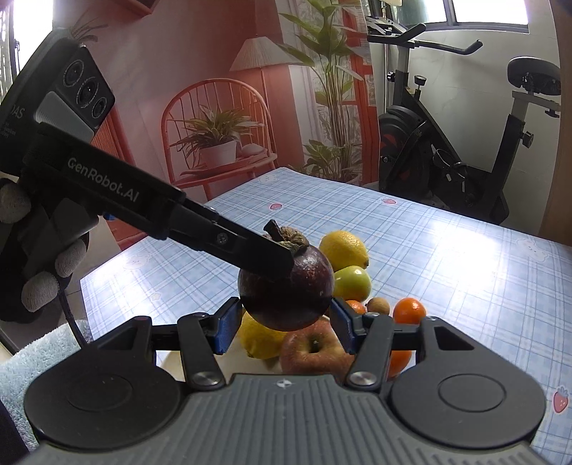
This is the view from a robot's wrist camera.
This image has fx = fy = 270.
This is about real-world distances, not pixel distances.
The Euclidean distance from pixel (387,273) to pixel (390,263) measures 19 millimetres.
Between pixel (82,182) and pixel (349,343), the one that comes first in depth is pixel (82,182).
Measured from the camera, pixel (184,307) is 328 millimetres away.
Of pixel (387,273) and pixel (424,297), the more remote from the camera is pixel (387,273).
